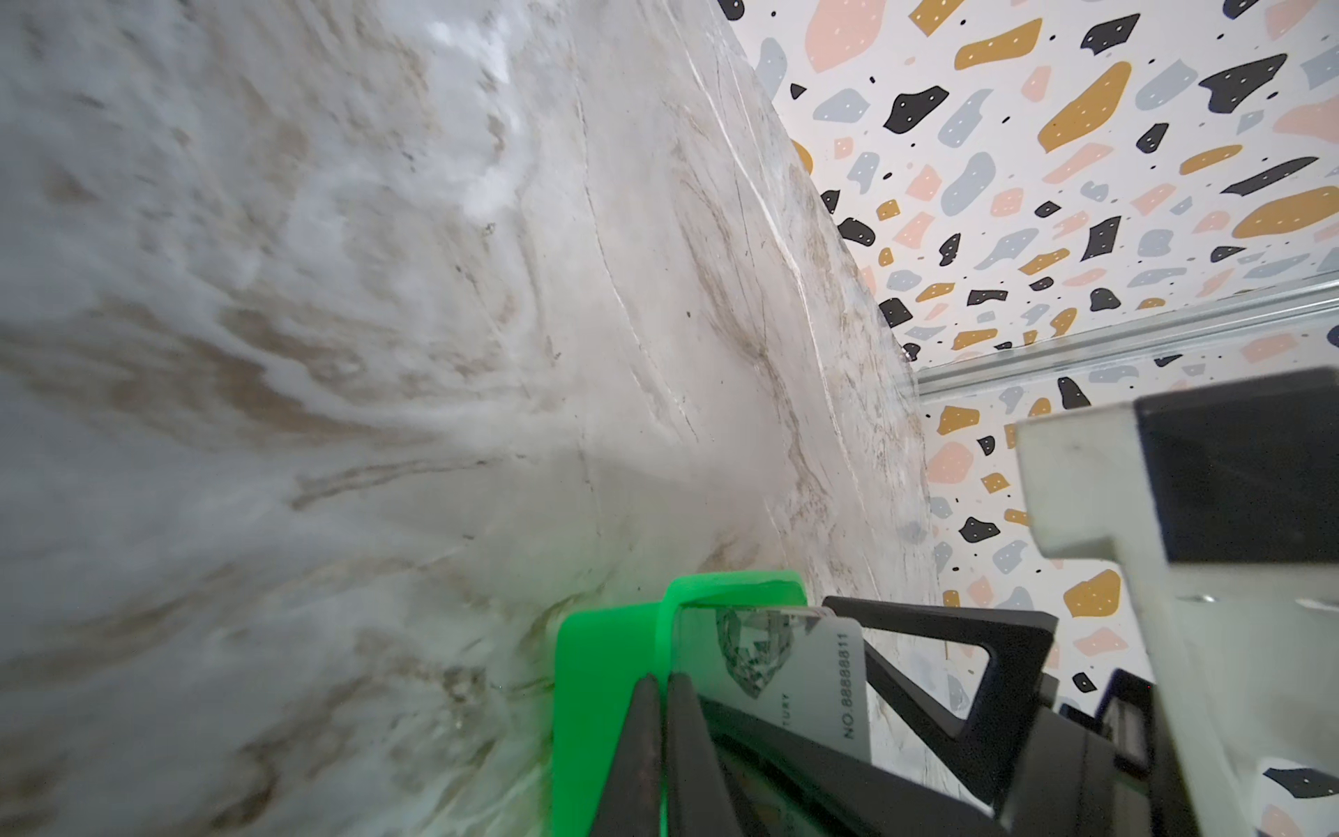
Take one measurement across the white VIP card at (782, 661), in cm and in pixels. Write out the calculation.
Real size ≈ 2.6 cm
Endpoints: (760, 719), (803, 608)
Size in pixels = sqrt((803 - 760)^2 + (719 - 608)^2) = 119 px
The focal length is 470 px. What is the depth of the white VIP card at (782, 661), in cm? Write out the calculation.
Depth = focal length * real size / size in pixels = 470 * 2.6 / 119 = 10.3 cm
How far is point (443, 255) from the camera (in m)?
0.121
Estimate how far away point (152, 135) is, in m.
0.081
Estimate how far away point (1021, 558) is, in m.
0.581
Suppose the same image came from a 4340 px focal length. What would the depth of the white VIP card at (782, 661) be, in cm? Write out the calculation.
Depth = focal length * real size / size in pixels = 4340 * 2.6 / 119 = 94.8 cm
